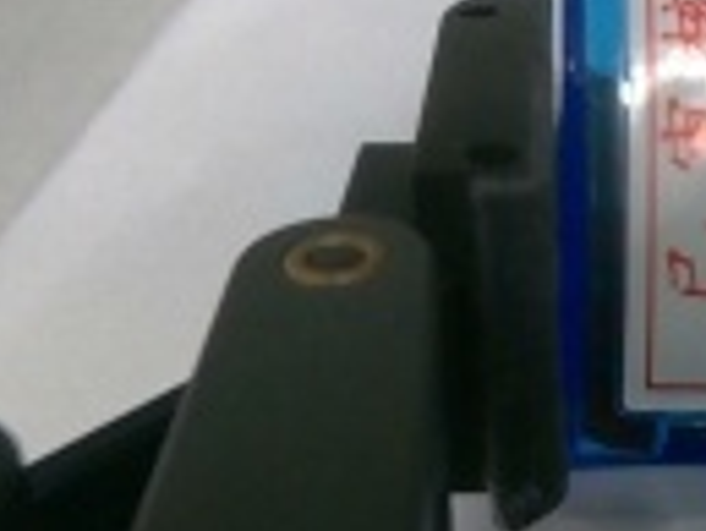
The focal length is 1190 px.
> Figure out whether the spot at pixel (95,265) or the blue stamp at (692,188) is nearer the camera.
the blue stamp at (692,188)
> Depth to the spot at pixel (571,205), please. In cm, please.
9.5 cm
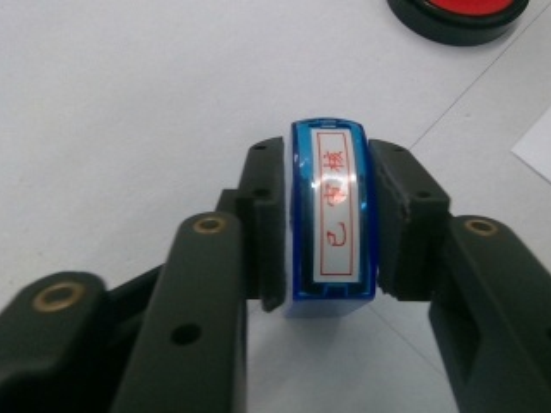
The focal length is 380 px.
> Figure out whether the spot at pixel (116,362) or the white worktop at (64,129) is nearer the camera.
the spot at pixel (116,362)
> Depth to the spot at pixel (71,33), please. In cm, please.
17.2 cm
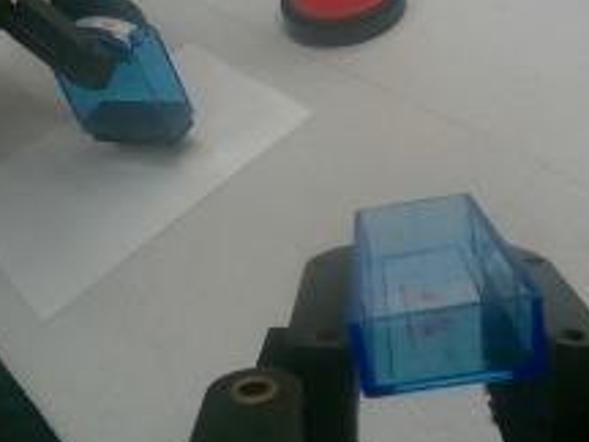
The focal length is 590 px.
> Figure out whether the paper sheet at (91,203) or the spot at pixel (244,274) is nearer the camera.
the spot at pixel (244,274)
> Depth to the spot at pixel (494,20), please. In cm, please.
30.3 cm
